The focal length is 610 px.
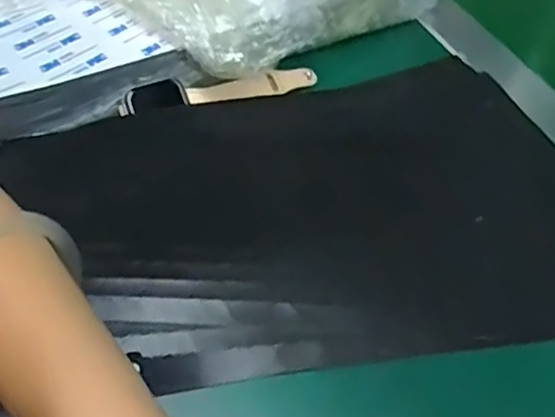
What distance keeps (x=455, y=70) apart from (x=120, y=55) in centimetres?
22.3

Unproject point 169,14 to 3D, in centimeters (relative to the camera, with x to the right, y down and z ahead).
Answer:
(-6.8, -12.2, 36.8)

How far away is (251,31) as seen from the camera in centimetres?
36.9

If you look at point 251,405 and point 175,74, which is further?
point 175,74

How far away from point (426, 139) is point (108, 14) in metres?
0.223

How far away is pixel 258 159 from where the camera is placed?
14.96 inches

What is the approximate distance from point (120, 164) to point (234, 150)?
0.234 ft

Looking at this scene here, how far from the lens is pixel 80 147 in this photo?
1.181 feet

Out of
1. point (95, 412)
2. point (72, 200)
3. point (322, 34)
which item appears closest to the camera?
point (95, 412)

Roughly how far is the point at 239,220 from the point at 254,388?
120 mm

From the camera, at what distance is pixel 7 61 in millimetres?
351

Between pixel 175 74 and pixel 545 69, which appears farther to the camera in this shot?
pixel 545 69

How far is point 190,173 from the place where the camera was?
1.223ft

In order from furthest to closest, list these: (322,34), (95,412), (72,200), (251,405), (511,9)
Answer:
(511,9), (322,34), (72,200), (251,405), (95,412)

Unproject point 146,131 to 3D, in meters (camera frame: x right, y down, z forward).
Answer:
(-0.082, -0.048, 0.369)

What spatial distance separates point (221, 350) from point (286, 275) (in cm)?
9.3

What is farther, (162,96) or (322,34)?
(322,34)

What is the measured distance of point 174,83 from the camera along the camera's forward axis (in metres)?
0.378

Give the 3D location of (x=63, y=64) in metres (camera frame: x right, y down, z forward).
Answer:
(-0.132, -0.088, 0.355)

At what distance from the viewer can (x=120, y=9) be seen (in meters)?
0.386

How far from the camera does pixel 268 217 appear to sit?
380 mm

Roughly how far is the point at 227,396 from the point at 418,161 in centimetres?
18.6

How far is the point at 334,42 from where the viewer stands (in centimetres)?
43.4
